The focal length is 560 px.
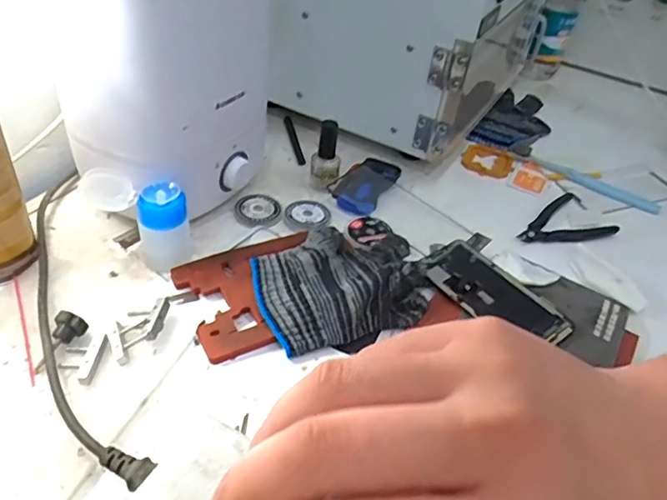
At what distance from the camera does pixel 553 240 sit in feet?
1.934

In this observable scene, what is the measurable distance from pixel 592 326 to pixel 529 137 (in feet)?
1.100

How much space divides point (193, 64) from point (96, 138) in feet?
0.354

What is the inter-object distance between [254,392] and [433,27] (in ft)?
1.287

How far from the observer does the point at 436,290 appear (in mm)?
517

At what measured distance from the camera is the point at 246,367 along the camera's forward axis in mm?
440

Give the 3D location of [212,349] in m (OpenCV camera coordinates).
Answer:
(-0.096, 0.079, 0.444)

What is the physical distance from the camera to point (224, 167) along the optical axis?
53.2 centimetres

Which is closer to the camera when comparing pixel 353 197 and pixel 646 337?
pixel 646 337

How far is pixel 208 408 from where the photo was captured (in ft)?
1.342

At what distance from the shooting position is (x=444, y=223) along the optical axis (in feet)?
1.989

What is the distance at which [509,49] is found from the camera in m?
0.835

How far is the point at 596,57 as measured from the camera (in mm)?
930

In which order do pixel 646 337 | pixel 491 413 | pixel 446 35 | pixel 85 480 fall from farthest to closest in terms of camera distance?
pixel 446 35 > pixel 646 337 > pixel 85 480 > pixel 491 413

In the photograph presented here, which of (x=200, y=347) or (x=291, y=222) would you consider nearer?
(x=200, y=347)

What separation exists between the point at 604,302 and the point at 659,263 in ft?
0.378

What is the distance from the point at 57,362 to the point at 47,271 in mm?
104

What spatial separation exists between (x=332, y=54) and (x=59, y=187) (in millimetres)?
323

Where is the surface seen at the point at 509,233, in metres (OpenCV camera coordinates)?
(0.187, -0.017, 0.595)

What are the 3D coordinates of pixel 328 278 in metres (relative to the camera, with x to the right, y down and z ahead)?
(-0.004, 0.025, 0.490)

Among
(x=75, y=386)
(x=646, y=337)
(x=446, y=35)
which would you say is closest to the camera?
(x=75, y=386)

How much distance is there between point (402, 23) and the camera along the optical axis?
57.5 centimetres

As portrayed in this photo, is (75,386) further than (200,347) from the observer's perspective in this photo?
No
